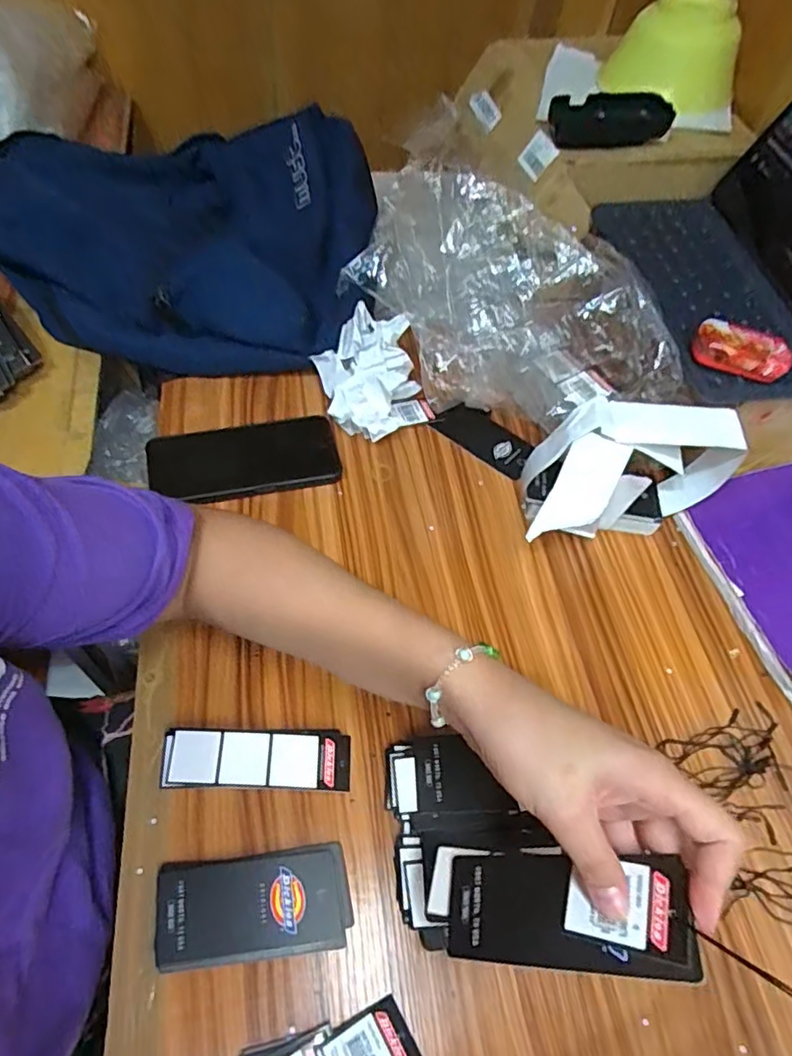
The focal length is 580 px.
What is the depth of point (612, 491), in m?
0.436
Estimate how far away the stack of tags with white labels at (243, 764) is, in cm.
39.3
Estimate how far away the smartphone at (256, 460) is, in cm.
52.6
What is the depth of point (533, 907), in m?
0.270
